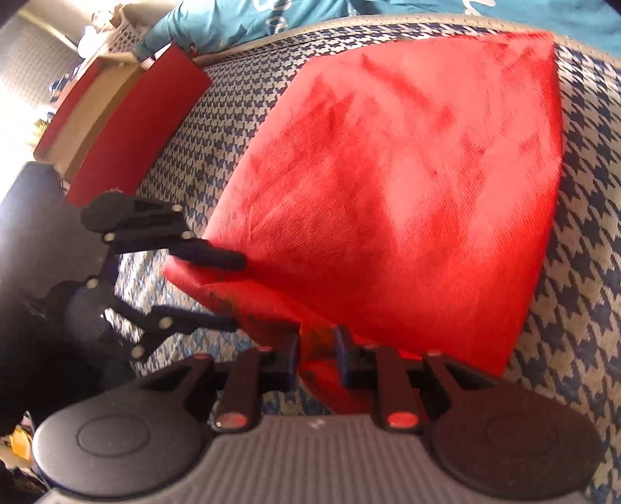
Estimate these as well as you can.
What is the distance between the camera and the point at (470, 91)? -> The range from the camera to the point at (470, 91) is 13.6 centimetres.
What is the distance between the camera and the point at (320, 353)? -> The range from the camera to the point at (320, 353) is 14.1 centimetres.
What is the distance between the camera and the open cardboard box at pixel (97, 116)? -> The range from the camera to the open cardboard box at pixel (97, 116) is 43.6 centimetres.
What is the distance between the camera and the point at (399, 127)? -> The range from the camera to the point at (399, 127) is 16.8 centimetres.
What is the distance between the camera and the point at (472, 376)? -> The range from the camera to the point at (472, 376) is 7.4 centimetres.
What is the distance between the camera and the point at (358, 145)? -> The range from the camera to the point at (358, 145) is 18.4 centimetres.
